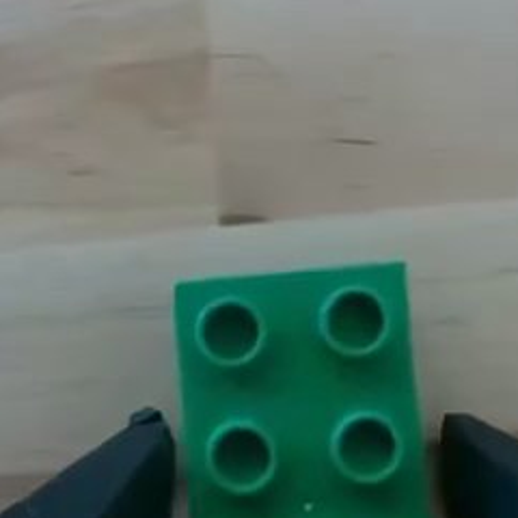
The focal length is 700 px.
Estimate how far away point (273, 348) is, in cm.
9.0
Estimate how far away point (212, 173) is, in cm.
11.0
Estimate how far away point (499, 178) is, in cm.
10.9
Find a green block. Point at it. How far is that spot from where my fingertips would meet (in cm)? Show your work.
Where the fingertips would meet: pixel (310, 444), depth ≈ 11.0 cm
Green block: pixel (294, 346), depth ≈ 9.0 cm
Ahead = object depth − fingertip depth = 9.0 − 11.0 = -2.0 cm
Right of the fingertips ≈ -0.4 cm
Down from the fingertips ≈ -1.6 cm
Total distance = √(ahead² + right² + down²) = √((-2.0)² + (-0.4)² + (-1.6)²) = 2.6 cm
